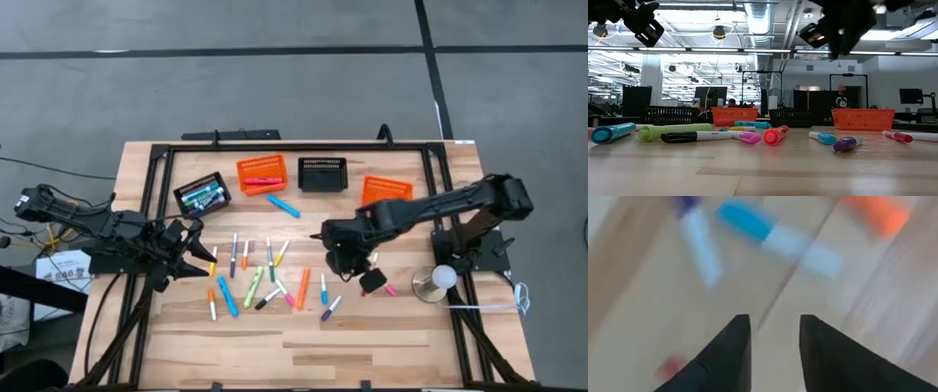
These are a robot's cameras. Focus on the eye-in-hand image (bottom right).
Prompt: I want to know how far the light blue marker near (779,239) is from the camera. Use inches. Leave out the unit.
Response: 9.1

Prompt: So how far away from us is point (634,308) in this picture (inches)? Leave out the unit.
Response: 9.6

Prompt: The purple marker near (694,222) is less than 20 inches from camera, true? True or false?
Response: true

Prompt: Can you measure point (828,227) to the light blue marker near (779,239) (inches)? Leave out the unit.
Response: 1.4

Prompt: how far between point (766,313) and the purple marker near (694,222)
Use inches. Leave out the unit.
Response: 3.0

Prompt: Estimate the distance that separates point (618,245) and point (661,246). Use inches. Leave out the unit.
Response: 1.2

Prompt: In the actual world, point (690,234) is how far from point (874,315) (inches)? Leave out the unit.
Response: 5.2

